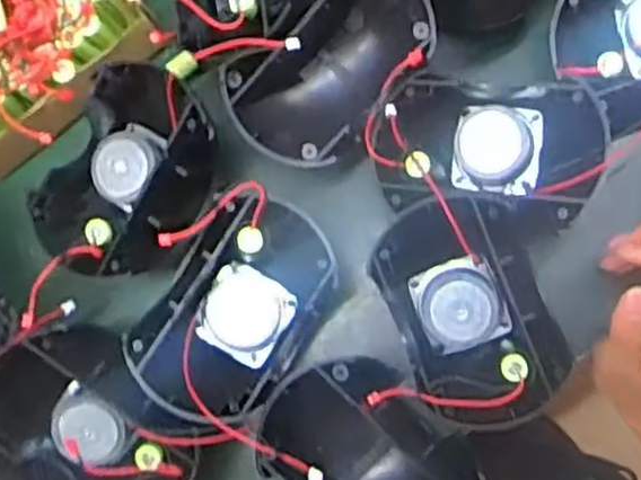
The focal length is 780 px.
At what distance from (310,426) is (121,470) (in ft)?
0.389

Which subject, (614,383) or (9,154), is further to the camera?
(9,154)

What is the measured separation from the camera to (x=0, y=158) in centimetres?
52.6

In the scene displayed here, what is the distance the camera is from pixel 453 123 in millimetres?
485

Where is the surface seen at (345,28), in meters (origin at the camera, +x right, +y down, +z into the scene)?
(0.017, -0.142, 0.527)

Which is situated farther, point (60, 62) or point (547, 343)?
point (60, 62)

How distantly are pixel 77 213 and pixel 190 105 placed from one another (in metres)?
0.109

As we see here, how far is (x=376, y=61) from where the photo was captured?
1.685 feet

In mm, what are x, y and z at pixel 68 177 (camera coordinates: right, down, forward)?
(-160, -40, 505)

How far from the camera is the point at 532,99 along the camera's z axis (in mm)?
480

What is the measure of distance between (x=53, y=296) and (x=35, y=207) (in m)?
0.057

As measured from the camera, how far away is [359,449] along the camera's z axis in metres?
0.496

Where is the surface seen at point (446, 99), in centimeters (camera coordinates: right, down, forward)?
(7.7, -8.6, 47.7)

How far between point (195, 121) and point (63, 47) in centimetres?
11.5

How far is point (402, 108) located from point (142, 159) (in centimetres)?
16.5

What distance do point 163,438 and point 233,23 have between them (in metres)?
0.251

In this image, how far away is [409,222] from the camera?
0.446 m

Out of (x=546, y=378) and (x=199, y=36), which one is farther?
(x=199, y=36)

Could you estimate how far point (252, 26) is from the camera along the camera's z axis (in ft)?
1.572

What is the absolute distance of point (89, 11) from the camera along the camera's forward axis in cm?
51.3

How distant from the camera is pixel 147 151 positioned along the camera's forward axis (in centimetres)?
49.5
